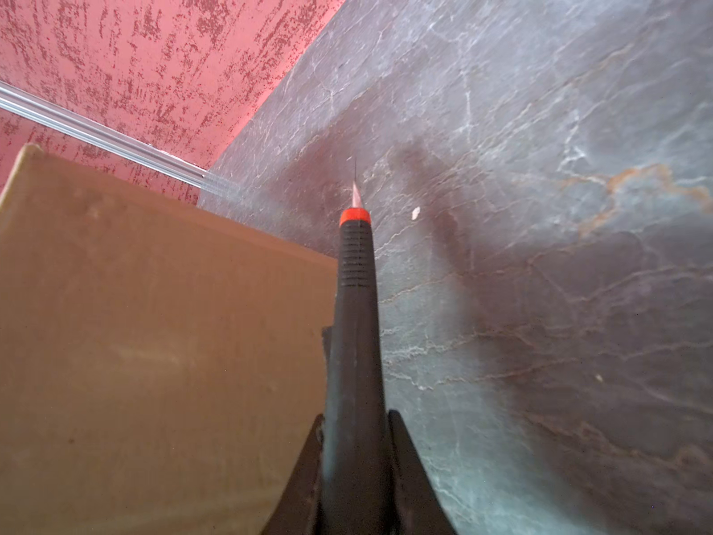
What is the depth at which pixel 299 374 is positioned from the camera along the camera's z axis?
0.149 m

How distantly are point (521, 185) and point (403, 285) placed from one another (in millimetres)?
76

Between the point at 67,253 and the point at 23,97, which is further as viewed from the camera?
the point at 23,97

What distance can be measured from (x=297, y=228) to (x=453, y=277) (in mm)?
180

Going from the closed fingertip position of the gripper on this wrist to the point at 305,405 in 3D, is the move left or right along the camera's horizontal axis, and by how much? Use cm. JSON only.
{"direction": "left", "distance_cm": 2.2}

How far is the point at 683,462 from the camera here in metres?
0.086

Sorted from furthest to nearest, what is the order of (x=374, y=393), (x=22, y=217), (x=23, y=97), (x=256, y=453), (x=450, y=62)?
(x=23, y=97)
(x=450, y=62)
(x=256, y=453)
(x=22, y=217)
(x=374, y=393)

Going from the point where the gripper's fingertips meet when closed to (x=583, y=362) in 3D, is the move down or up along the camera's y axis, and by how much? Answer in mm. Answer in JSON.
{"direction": "up", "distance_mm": 18}

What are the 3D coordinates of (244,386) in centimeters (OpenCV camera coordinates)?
(-4.8, 4.7, 12.9)

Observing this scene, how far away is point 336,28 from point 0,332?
376 mm

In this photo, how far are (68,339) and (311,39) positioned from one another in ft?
1.417

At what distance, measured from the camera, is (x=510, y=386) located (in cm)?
12.1

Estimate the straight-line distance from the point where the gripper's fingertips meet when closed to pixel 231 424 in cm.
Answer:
5.5

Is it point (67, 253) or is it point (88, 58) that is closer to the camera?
point (67, 253)

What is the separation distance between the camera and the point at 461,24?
0.620 feet

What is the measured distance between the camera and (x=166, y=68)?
1.583 feet

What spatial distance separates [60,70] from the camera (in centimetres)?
50.5

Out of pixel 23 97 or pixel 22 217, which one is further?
pixel 23 97

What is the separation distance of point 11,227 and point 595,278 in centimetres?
19.4

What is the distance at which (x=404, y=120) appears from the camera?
8.22 inches

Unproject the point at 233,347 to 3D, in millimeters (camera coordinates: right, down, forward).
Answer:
(-53, 32, 130)

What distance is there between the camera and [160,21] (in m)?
0.407

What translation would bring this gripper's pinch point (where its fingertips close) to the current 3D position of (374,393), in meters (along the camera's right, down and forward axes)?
(0.007, -0.020, -0.021)

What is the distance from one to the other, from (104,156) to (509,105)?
0.832m

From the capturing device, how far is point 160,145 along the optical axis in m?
0.688

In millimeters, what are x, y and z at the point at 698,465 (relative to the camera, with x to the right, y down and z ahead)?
(92, 50, 84)

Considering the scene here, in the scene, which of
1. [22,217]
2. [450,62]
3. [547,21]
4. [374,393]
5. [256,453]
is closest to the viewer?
[374,393]
